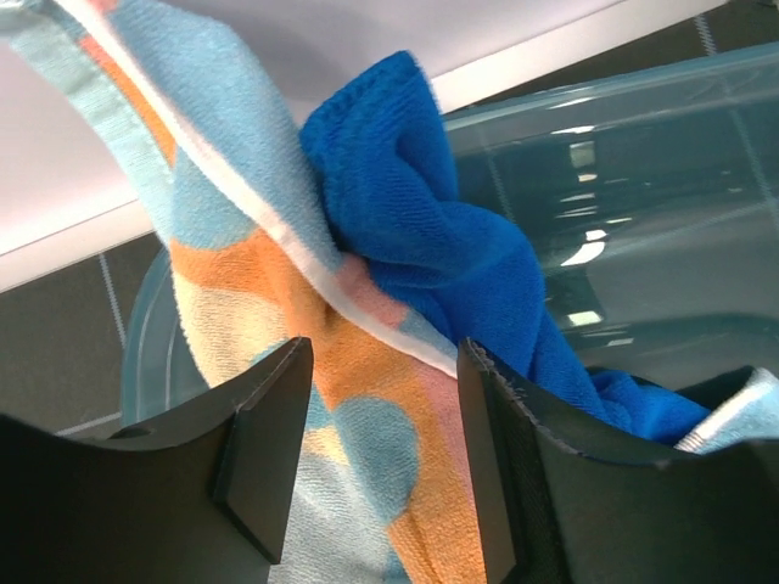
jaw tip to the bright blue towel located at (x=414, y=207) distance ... 48 millimetres.
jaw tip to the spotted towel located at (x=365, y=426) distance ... 33 millimetres.
